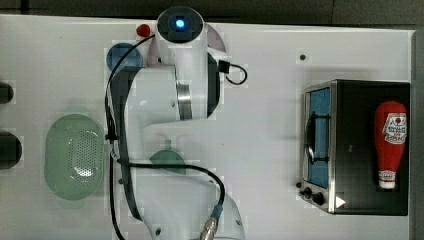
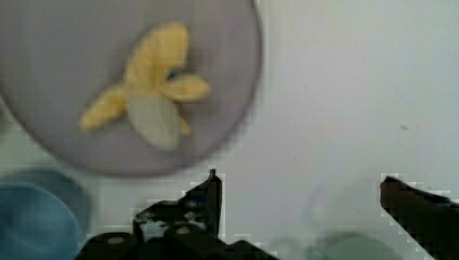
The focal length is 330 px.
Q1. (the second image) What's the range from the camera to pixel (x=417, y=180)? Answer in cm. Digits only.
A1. 31.6

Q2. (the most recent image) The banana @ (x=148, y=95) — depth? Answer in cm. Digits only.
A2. 29.4

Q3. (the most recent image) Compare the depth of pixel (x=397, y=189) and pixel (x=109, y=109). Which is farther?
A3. pixel (x=109, y=109)

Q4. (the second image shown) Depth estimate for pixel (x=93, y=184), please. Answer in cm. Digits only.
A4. 35.5

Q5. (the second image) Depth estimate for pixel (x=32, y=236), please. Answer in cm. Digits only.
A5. 34.4

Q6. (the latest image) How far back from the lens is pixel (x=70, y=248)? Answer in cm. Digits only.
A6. 33.6

